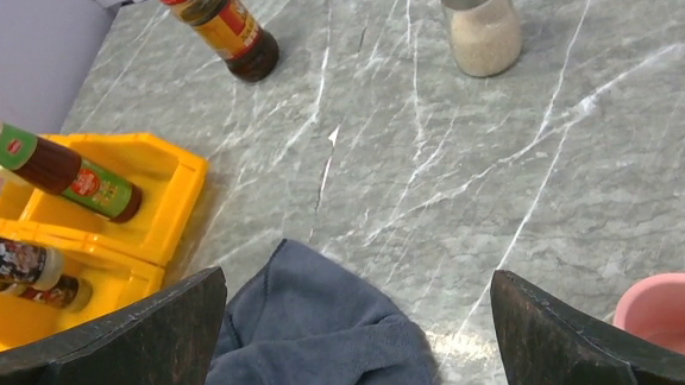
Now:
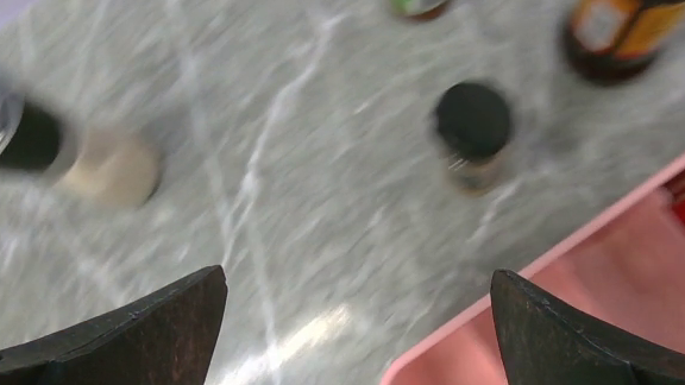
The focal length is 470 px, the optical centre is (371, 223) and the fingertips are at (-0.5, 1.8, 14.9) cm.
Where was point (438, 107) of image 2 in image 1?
out of view
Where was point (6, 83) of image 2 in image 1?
out of view
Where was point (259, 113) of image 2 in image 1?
[633, 55]
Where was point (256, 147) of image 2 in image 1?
[612, 80]
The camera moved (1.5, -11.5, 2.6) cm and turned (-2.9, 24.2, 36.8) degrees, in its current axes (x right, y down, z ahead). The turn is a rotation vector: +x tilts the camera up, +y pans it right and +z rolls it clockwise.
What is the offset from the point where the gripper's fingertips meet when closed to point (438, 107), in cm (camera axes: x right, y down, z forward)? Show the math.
Same point in image 1: out of view, so can't triangulate
Estimated depth ≈ 23.4 cm
Right of the camera = (x − centre x) × depth / focal length = (438 − 371) × 23.4 / 470 = 3.3 cm
Down from the camera = (y − centre y) × depth / focal length = (107 − 223) × 23.4 / 470 = -5.8 cm
From the fingertips = (right, down, depth) − fingertips = (3.3, -5.8, 23.4) − (-0.5, 1.8, 14.9) = (3.8, -7.6, 8.5) cm
If I closed now, would that point be between the fingertips? no
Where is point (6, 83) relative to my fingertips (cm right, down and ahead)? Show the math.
Same point in image 1: out of view, so can't triangulate
Estimated depth ≈ 25.5 cm
Right of the camera ≈ -20.1 cm
Down from the camera ≈ -7.7 cm
From the fingertips = (right, down, depth) − fingertips = (-20.1, -7.7, 25.5) − (-0.5, 1.8, 14.9) = (-19.6, -9.5, 10.6) cm
If I closed now, would that point be between the fingertips? no
